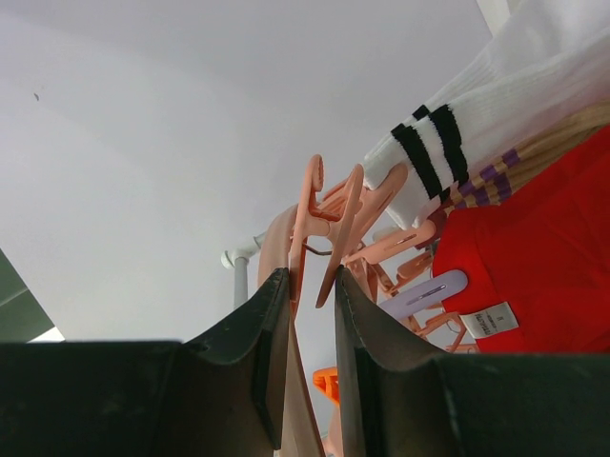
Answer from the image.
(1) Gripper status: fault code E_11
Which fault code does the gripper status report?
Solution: The gripper status reports fault code E_11.
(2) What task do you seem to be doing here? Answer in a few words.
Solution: handling clips on a laundry hanger
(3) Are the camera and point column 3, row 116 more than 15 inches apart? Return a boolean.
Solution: True
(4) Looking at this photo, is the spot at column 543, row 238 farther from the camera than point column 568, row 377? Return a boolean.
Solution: True
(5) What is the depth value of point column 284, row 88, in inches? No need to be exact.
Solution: 24 inches
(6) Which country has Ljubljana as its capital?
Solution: Ljubljana is the capital of Slovenia.
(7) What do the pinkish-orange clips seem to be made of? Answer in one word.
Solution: Plastic
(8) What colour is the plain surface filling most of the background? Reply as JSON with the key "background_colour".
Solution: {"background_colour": "grey"}
